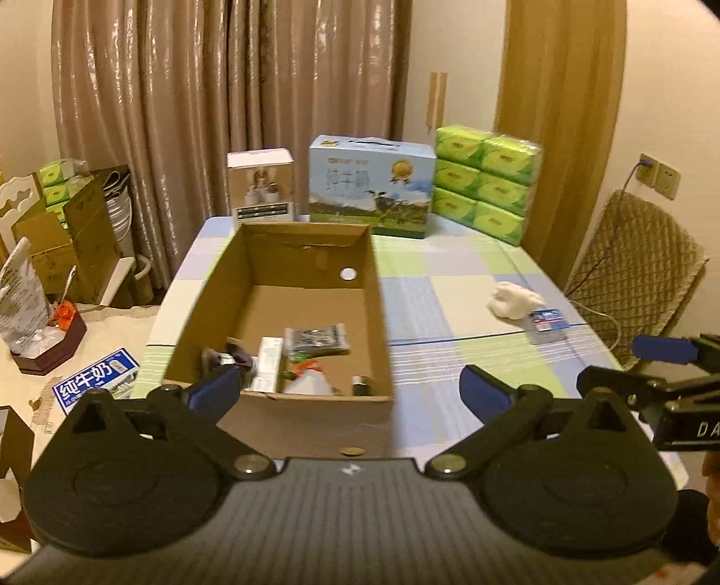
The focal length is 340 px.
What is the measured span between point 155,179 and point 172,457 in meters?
1.76

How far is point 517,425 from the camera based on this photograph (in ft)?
0.23

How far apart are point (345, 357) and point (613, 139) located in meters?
1.13

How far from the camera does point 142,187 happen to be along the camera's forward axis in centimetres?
138.2

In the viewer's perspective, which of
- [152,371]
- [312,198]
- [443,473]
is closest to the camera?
[443,473]

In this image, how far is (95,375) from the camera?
1.904ft

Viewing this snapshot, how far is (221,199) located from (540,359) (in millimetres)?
1566

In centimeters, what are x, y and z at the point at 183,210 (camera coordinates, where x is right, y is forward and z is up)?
(-87.2, 157.7, 39.8)

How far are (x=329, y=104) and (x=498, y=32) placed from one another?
90.6 cm

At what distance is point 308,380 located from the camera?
0.37 meters

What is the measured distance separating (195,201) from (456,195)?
1333 millimetres

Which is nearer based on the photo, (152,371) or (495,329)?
(152,371)

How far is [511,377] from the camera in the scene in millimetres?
453

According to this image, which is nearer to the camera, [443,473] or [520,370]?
[443,473]

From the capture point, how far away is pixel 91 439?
54mm

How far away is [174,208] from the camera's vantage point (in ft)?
5.03

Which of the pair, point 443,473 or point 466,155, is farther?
point 466,155

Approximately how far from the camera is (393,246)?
0.74 metres

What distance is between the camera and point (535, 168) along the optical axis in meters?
0.66

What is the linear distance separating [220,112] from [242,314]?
1202 millimetres

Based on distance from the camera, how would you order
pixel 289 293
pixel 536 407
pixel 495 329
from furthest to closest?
pixel 289 293
pixel 495 329
pixel 536 407

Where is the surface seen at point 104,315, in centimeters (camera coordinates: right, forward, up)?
(-80.4, 88.1, -9.3)

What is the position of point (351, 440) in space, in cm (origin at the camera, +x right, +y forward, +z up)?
(0.1, 30.7, -15.1)
